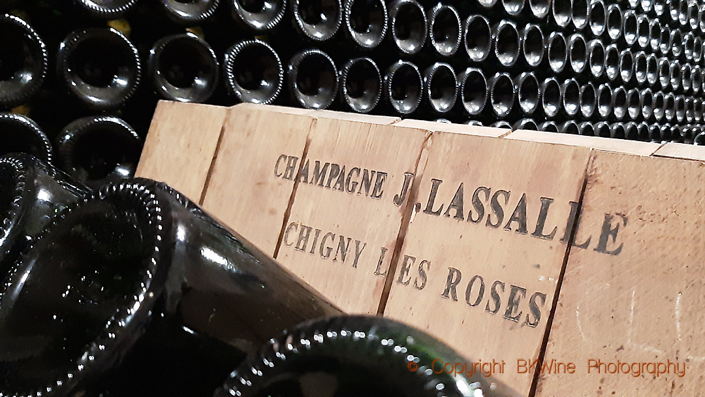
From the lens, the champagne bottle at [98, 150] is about 75.5 cm away.
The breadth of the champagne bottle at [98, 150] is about 8.6 cm.
